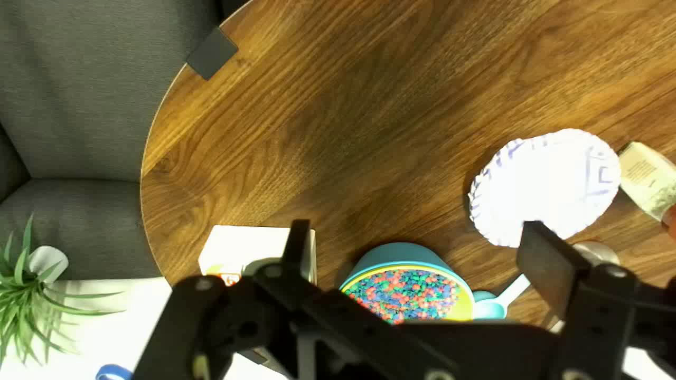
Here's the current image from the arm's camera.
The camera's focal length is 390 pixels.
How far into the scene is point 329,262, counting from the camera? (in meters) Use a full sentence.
From where the picture was taken, point 329,262 is about 0.539 m away.

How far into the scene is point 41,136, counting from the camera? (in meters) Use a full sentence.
From where the picture was taken, point 41,136 is about 1.086 m away.

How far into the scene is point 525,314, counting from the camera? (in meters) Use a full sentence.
From where the picture was taken, point 525,314 is about 0.587 m away.

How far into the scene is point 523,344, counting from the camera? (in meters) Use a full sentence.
From where the picture was taken, point 523,344 is about 0.089 m away.

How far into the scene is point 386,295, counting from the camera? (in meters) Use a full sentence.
From where the picture was taken, point 386,295 is about 0.488 m away.

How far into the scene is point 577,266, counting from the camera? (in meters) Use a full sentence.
From where the picture was taken, point 577,266 is about 0.124 m away.

